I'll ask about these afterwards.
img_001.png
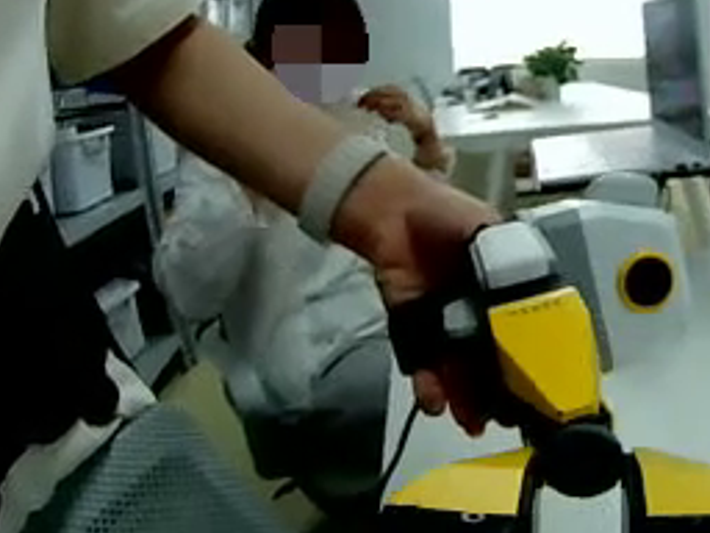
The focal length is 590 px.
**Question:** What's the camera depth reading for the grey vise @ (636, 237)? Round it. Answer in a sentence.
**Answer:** Seen from the camera, the grey vise @ (636, 237) lies at a depth of 23 centimeters.

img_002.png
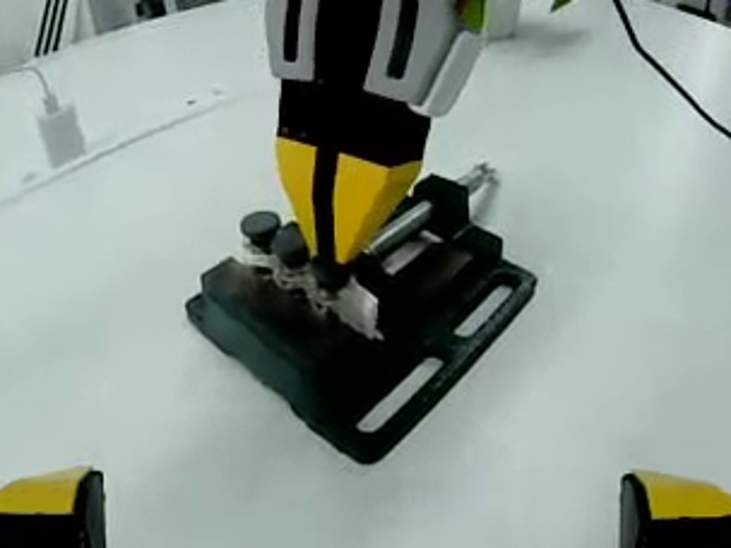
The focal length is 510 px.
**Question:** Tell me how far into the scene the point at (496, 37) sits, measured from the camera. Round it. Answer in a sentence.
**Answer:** The photo places the point at (496, 37) at a depth of 71 centimeters.

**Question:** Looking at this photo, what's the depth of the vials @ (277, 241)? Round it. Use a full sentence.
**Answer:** The distance from the camera to the vials @ (277, 241) comes out to 21 centimeters.

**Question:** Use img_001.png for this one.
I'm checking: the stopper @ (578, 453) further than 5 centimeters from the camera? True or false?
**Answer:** true

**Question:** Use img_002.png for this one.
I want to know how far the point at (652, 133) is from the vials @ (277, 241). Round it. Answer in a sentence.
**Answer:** The 3D distance between the point at (652, 133) and the vials @ (277, 241) comes to 45 centimeters.

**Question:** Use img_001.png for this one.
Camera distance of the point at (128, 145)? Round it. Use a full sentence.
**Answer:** The distance from the camera to the point at (128, 145) comes out to 210 centimeters.

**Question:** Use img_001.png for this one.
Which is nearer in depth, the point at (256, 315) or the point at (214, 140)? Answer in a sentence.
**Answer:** Of the point at (256, 315) and the point at (214, 140), the shallower in depth is the point at (214, 140).

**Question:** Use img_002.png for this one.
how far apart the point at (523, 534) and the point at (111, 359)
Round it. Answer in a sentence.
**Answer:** The point at (111, 359) lies at a distance from the point at (523, 534) of about 21 centimeters.

